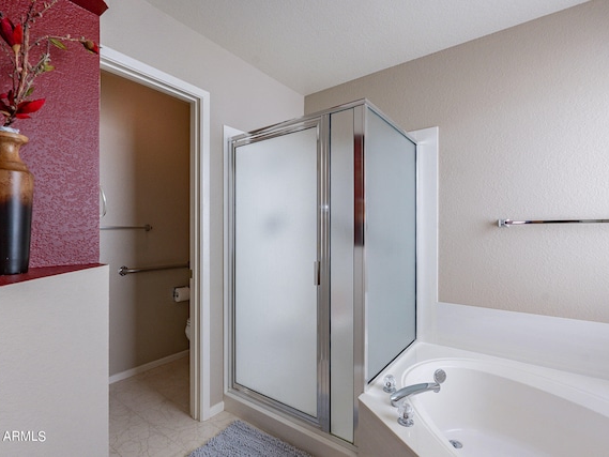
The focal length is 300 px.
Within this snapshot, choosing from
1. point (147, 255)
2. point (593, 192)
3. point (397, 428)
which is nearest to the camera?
point (397, 428)

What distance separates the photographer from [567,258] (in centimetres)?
159

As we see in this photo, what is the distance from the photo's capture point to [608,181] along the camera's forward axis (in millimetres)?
1497

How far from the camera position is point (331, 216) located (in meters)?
1.54

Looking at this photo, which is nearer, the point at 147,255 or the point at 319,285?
the point at 319,285

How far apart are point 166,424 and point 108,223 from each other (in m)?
1.54

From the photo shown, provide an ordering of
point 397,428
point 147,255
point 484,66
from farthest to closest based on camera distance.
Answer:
point 147,255, point 484,66, point 397,428

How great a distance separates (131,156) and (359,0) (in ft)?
6.83

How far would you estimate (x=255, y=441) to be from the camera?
168 centimetres

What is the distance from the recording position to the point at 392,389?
1.42m

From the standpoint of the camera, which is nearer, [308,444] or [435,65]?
[308,444]

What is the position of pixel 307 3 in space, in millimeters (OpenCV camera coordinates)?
(19, -1219, 1616)

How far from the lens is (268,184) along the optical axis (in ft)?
6.00

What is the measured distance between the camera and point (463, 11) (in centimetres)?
162

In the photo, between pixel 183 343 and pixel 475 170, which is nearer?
pixel 475 170

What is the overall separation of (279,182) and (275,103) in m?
1.03

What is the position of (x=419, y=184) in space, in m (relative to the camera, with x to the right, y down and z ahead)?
(0.80, -0.31, 2.06)

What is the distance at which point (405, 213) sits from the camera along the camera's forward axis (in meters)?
1.88

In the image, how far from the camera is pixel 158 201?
8.94 ft

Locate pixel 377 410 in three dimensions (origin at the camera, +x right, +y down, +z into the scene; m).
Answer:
(0.32, 0.80, 1.30)

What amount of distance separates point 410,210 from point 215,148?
1353 millimetres

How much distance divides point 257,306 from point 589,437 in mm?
1734

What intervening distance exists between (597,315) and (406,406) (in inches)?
45.9
